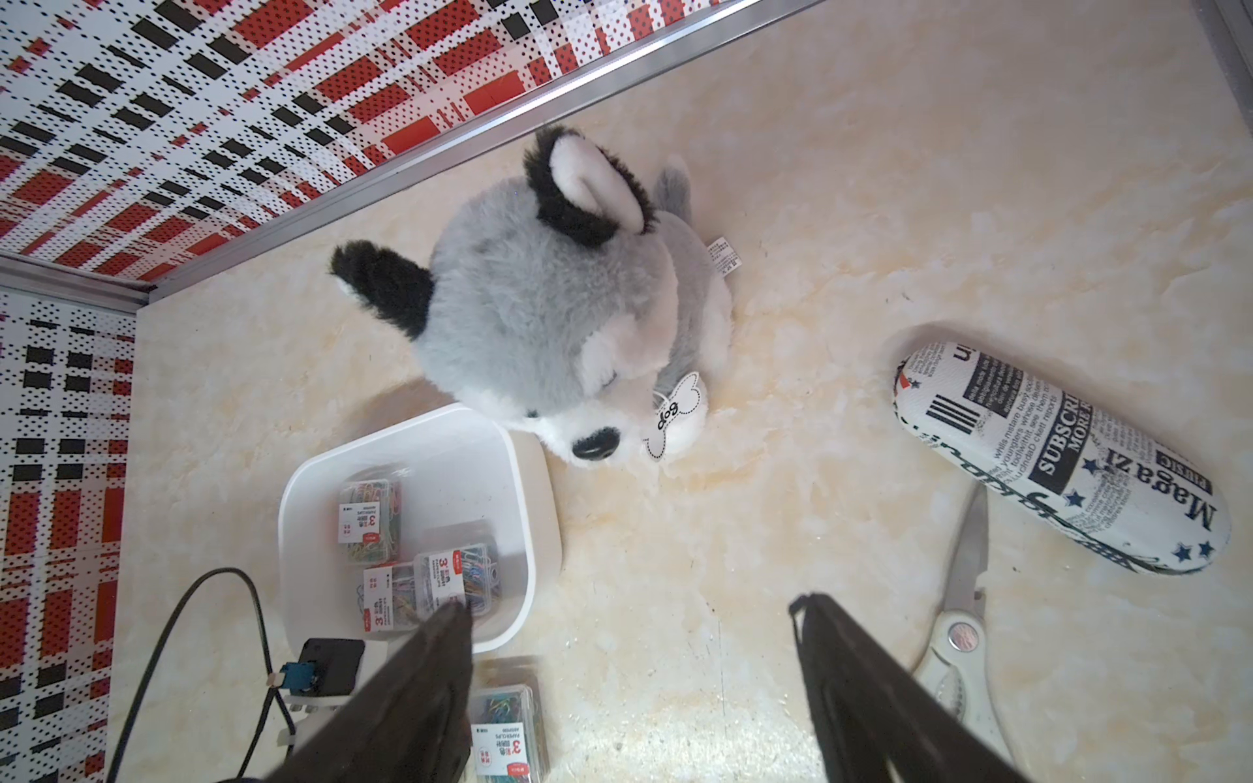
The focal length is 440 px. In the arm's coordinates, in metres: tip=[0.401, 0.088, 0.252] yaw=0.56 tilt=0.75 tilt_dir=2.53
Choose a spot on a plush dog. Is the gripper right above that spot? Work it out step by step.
Plush dog: at (568, 308)
Going straight down, the gripper lands at: (745, 533)
Offset right in the picture: about -0.034 m
Offset up in the picture: about 0.085 m
Picture right, in the arm's axes = (cos(yaw), sin(yaw)) = (cos(0.56), sin(0.56)) = (0.847, 0.531)
Picture up, in the arm's axes = (-sin(yaw), cos(yaw)) = (-0.531, 0.847)
Move = offset right * picture right + offset up * picture up = -0.034 * (0.847, 0.531) + 0.085 * (-0.531, 0.847) = (-0.074, 0.054) m
New position = tip + move = (0.401, 0.088) + (-0.074, 0.054) = (0.327, 0.142) m
Length of the move = sqrt((-0.074)^2 + 0.054^2) = 0.092 m
Lined up (within 0.02 m)? 0.092 >= 0.02, so no
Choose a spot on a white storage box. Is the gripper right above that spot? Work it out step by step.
White storage box: at (472, 468)
Going straight down, the gripper lands at: (745, 533)
Offset right in the picture: about -0.238 m
Offset up in the picture: about 0.043 m
Picture right, in the arm's axes = (cos(yaw), sin(yaw)) = (cos(0.56), sin(0.56)) = (0.847, 0.531)
Picture up, in the arm's axes = (-sin(yaw), cos(yaw)) = (-0.531, 0.847)
Move = offset right * picture right + offset up * picture up = -0.238 * (0.847, 0.531) + 0.043 * (-0.531, 0.847) = (-0.224, -0.090) m
New position = tip + move = (0.401, 0.088) + (-0.224, -0.090) = (0.177, -0.002) m
Length of the move = sqrt((-0.224)^2 + (-0.090)^2) = 0.241 m
Lined up (within 0.02 m)? 0.241 >= 0.02, so no
